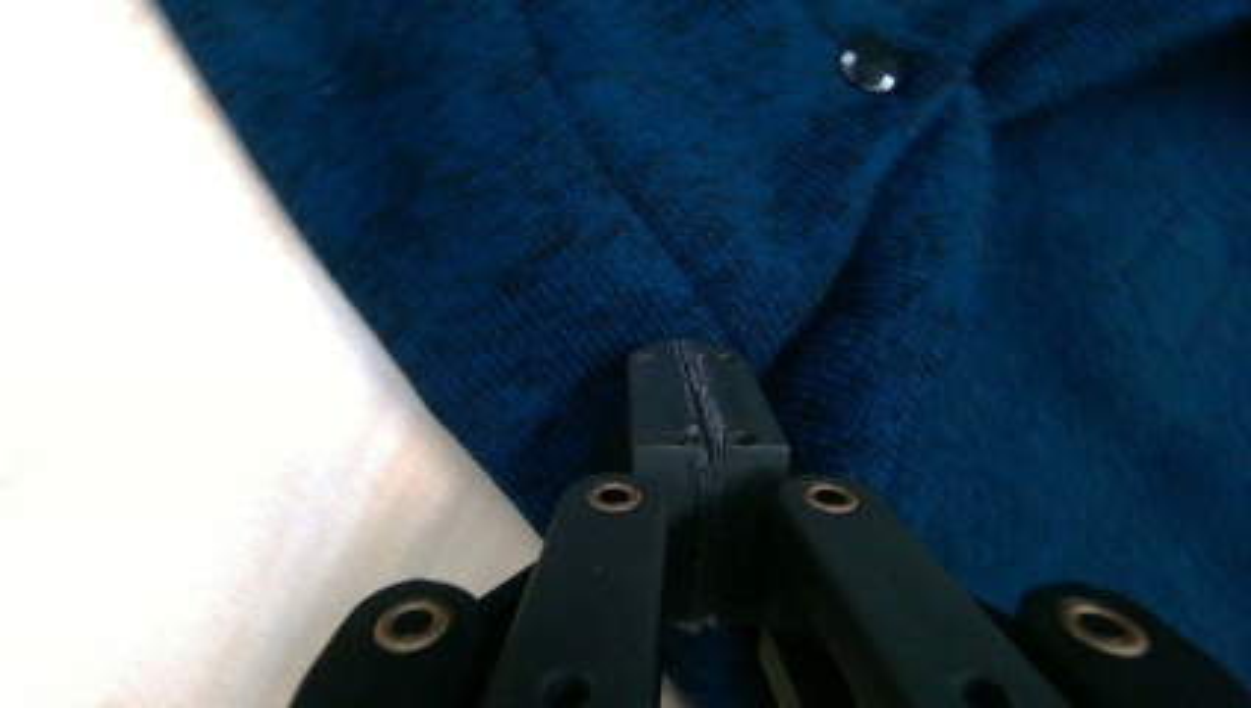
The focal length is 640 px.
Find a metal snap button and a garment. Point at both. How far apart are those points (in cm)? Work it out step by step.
Metal snap button: at (874, 63), depth: about 13.8 cm
Garment: at (957, 296), depth: about 11.7 cm
Gap across the image: about 5.3 cm
Depth gap = 13.8 - 11.7 = 2.1 cm
Distance = sqrt(gap across the image^2 + depth gap^2) = sqrt(5.3^2 + 2.1^2) = 5.7 cm
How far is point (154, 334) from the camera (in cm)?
11.9
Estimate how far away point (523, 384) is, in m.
0.096
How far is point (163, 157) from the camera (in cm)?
12.6
